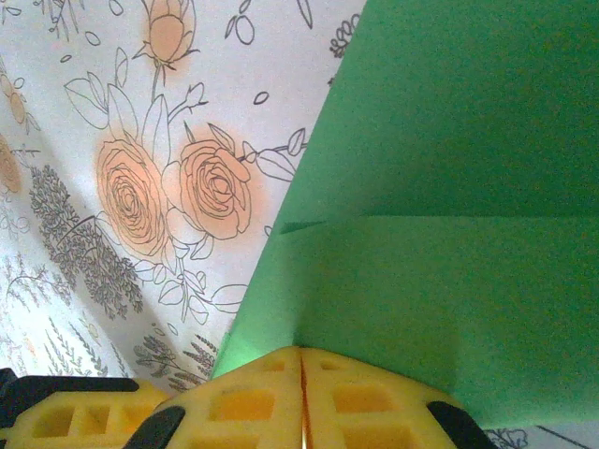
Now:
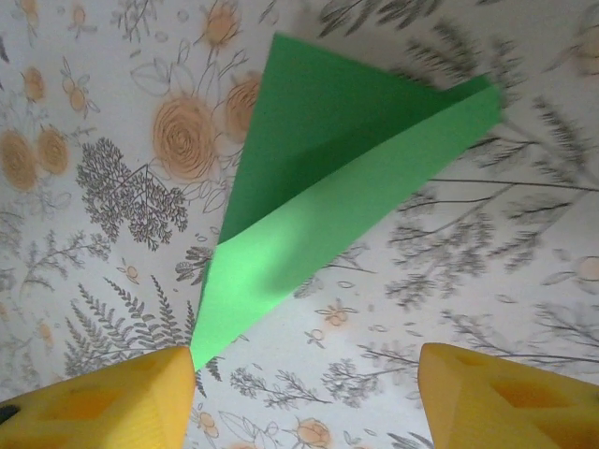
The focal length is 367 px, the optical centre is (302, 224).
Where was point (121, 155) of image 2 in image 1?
[67, 194]
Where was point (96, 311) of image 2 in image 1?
[67, 352]
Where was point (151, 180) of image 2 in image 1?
[100, 237]
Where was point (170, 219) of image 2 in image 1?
[124, 292]
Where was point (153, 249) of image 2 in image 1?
[110, 317]
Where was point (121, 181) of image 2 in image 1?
[71, 225]
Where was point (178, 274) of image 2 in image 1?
[137, 357]
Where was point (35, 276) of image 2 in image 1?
[14, 290]
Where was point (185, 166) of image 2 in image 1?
[135, 235]
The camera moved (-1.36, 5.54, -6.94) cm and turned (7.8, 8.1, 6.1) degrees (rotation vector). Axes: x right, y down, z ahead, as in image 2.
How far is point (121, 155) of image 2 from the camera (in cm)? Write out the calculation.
Match in image 1: (67, 194)
Lens distortion: small
Corrected for the turn = (67, 194) rotated by (-7.8, -8.1, -6.1) degrees = (-14, 275)
Shift in x = -14 - 121 = -135 px
Pixels from centre = -14 - 302 = -316 px
Depth = (focal length · move right - pixels from centre · move ahead) / shift = (367 · (-1.36) - (-316) · (-6.94)) / (-135) = (-499.12 - 2193.04) / (-135) = -2692.16 / (-135) = 19.9 cm
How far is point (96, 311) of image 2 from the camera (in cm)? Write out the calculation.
Match in image 1: (67, 352)
Lens distortion: small
Corrected for the turn = (67, 352) rotated by (-7.8, -8.1, -6.1) degrees = (-13, 463)
Shift in y = 463 - 311 = 152 px
Pixels from centre = 463 - 224 = 239 px
Depth = (focal length · move down - pixels from centre · move ahead) / shift = (367 · 5.54 - 239 · (-6.94)) / 152 = (2033.18 - (-1658.66)) / 152 = 3691.84 / 152 = 24.3 cm
